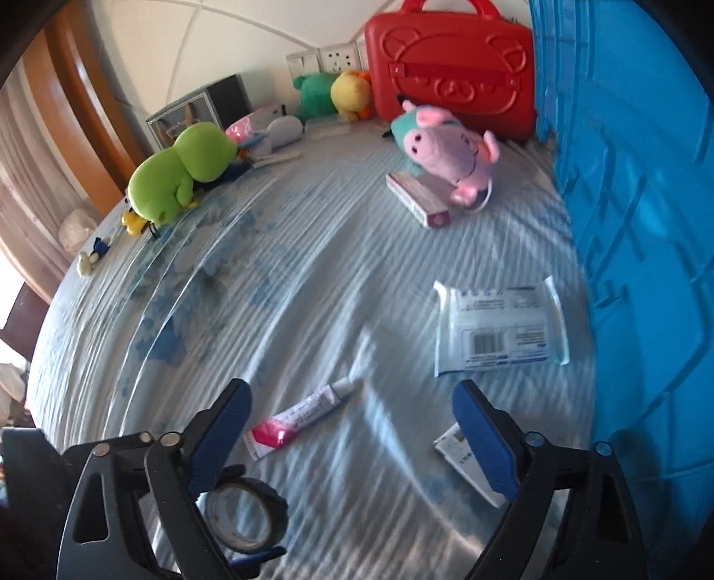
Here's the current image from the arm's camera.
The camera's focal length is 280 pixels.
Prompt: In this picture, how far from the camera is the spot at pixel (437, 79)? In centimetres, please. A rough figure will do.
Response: 30 cm.

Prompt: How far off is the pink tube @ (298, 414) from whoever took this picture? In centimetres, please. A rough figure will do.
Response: 18 cm.

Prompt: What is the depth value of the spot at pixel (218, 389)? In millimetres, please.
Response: 210 mm.

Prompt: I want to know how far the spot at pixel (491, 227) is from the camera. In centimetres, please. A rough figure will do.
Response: 26 cm.

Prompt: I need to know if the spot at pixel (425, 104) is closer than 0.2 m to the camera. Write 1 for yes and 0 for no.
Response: 0

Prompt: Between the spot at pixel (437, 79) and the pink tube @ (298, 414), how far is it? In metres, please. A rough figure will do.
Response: 0.47 m.

